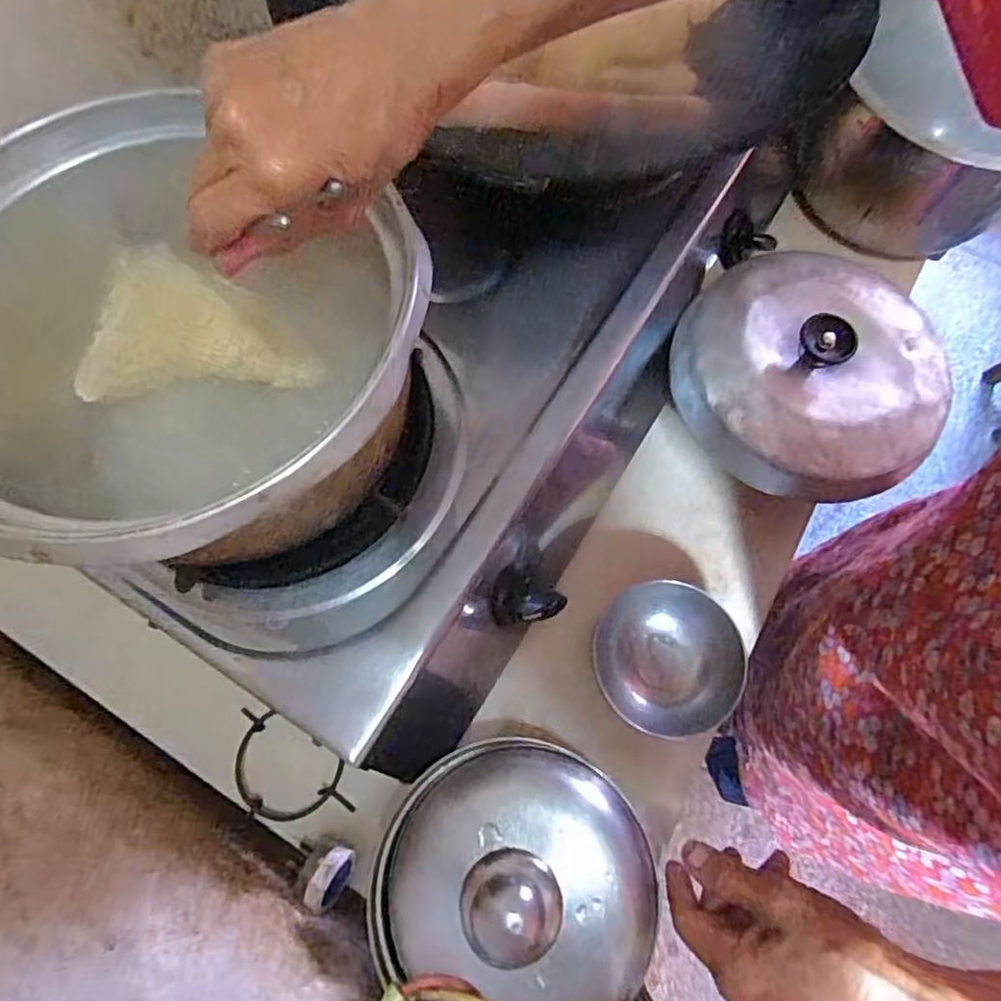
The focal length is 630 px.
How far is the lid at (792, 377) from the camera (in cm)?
52.2
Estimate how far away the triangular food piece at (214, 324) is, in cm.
41.0
